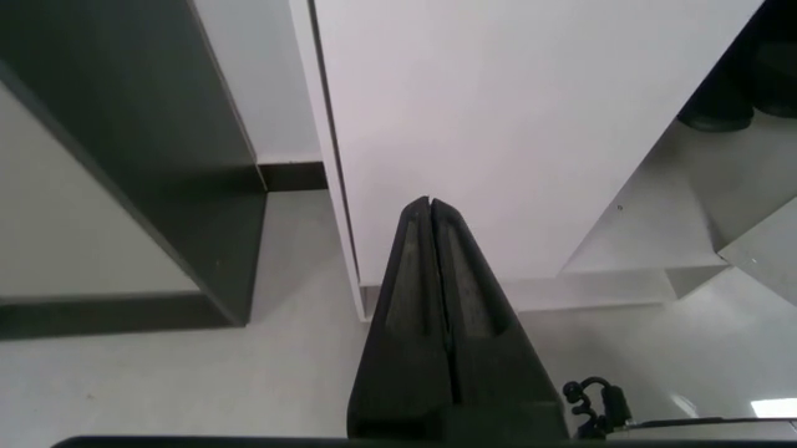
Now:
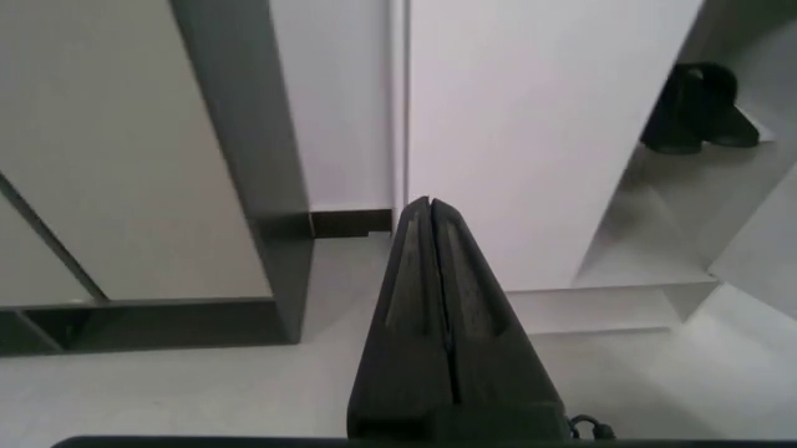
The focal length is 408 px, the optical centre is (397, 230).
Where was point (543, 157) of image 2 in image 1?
[535, 145]
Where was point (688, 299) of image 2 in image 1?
[690, 278]
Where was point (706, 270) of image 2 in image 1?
[717, 252]
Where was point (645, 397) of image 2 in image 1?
[627, 382]
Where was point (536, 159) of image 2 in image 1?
[524, 148]
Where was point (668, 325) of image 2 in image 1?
[661, 301]
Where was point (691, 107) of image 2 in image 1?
[745, 56]
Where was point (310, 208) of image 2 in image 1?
[257, 160]
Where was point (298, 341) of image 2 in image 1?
[248, 320]
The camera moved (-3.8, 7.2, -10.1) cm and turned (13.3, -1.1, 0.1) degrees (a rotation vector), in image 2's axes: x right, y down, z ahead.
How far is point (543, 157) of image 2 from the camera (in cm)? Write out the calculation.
Same point in image 1: (535, 145)
Lens distortion: small
Without the rotation = (535, 145) rotated by (-13.3, 1.1, -0.1) degrees = (541, 240)
Shift in y = 240 - 157 = 83 px
Pixels from centre = 240 - 230 = 10 px
Depth = (focal length · move down - pixels from centre · move ahead) / shift = (408 · 7.2 - 10 · (-10.1)) / 83 = (2937.6 - (-101)) / 83 = 3038.6 / 83 = 36.6 cm
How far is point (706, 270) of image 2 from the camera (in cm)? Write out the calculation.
Same point in image 1: (717, 252)
Lens distortion: small
Without the rotation = (717, 252) rotated by (-13.3, 1.1, -0.1) degrees = (744, 351)
Shift in y = 351 - 270 = 81 px
Pixels from centre = 351 - 230 = 121 px
Depth = (focal length · move down - pixels from centre · move ahead) / shift = (408 · 7.2 - 121 · (-10.1)) / 81 = (2937.6 - (-1222.1)) / 81 = 4159.7 / 81 = 51.4 cm
